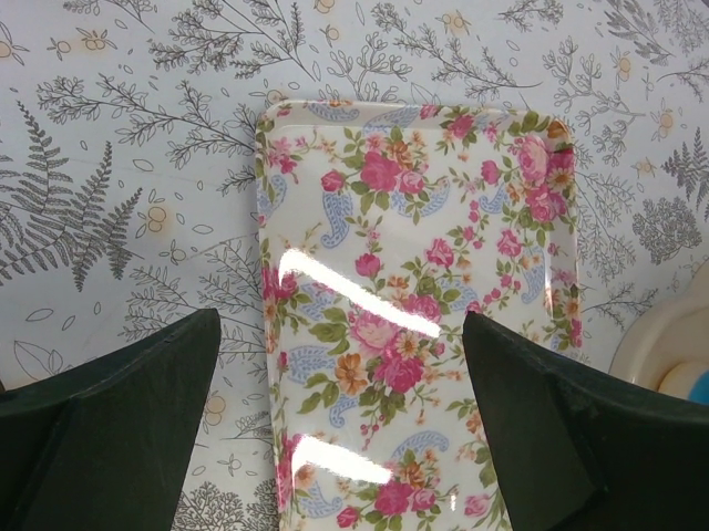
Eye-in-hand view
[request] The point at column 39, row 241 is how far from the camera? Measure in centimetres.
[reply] approx. 21.6 cm
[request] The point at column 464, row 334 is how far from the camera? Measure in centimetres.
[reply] approx. 15.0 cm
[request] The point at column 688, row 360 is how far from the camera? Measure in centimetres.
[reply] approx. 33.5 cm
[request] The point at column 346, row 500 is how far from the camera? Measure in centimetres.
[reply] approx. 26.2 cm
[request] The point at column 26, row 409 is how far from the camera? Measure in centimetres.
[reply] approx. 6.3 cm
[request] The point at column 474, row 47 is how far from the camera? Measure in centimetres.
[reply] approx. 28.9 cm
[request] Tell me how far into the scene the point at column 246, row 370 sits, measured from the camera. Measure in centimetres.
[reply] approx. 24.7 cm
